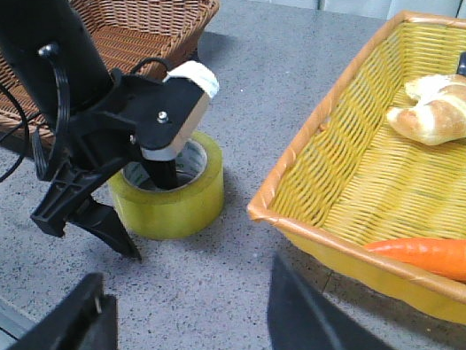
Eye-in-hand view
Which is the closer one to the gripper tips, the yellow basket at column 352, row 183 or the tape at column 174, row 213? Weighing the yellow basket at column 352, row 183 against the tape at column 174, row 213, the one closer to the hand is the tape.
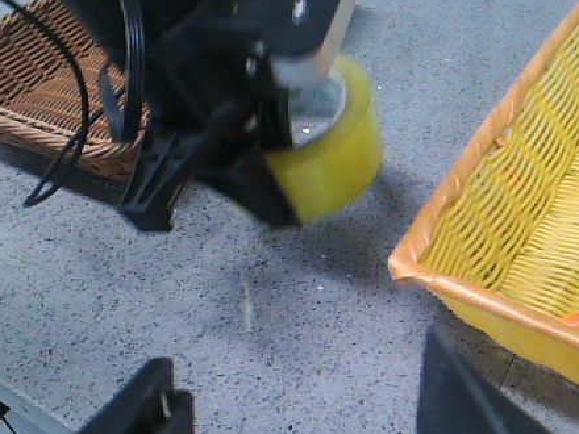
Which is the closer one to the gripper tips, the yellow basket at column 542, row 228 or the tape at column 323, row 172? Weighing the yellow basket at column 542, row 228 against the tape at column 323, row 172, the one closer to the hand is the tape.
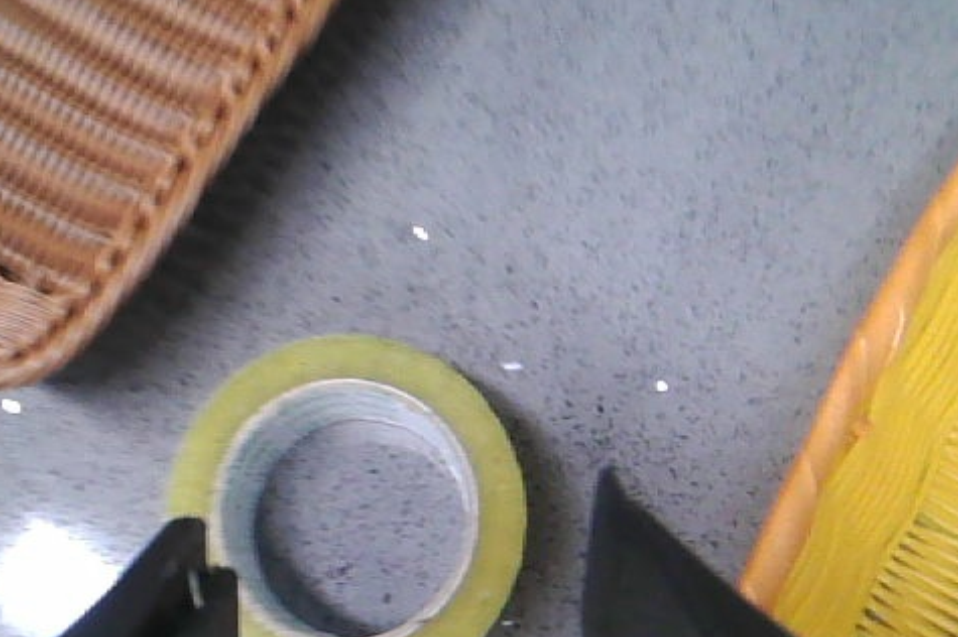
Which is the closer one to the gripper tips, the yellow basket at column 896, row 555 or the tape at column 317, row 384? Weighing the yellow basket at column 896, row 555 against the tape, the one closer to the hand is the tape.
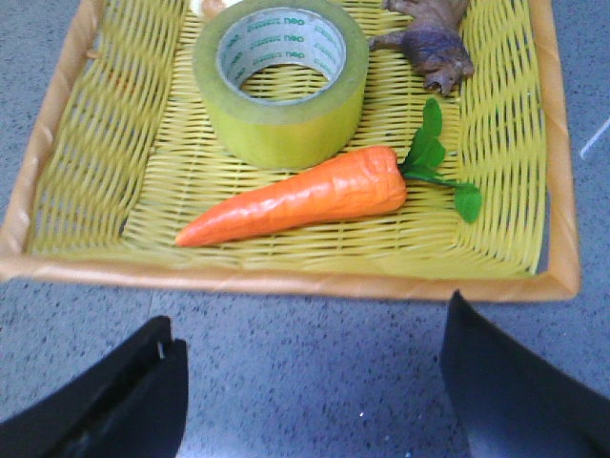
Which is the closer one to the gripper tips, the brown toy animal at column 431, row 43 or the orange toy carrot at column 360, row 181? Weighing the brown toy animal at column 431, row 43 against the orange toy carrot at column 360, row 181, the one closer to the hand is the orange toy carrot.
